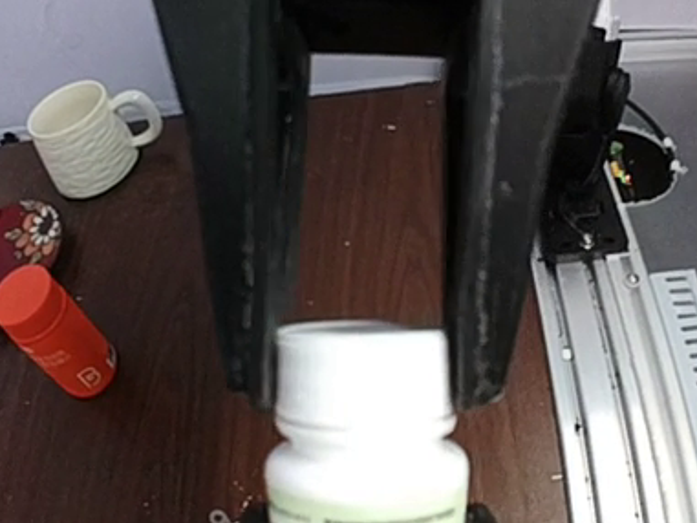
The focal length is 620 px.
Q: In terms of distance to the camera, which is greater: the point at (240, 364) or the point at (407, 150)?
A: the point at (407, 150)
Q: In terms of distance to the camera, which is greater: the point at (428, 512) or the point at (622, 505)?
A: the point at (622, 505)
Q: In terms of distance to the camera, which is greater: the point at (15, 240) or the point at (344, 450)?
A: the point at (15, 240)
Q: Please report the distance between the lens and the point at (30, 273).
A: roughly 39.2 cm
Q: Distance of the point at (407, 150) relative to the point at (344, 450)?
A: roughly 50.4 cm
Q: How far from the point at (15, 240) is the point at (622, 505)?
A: roughly 58.4 cm
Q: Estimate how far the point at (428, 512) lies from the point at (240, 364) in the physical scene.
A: roughly 3.1 cm
